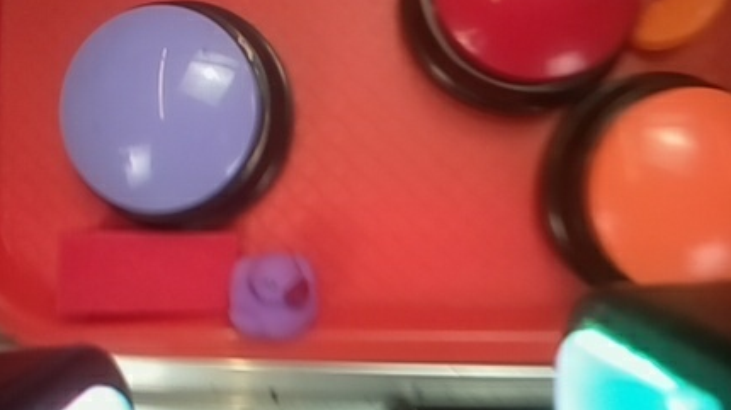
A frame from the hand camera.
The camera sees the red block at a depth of 194 mm.
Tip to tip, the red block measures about 60 mm.
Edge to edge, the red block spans 30 mm.
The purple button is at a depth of 182 mm.
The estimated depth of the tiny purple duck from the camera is 187 mm.
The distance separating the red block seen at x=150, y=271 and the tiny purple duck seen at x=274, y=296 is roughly 46 mm.
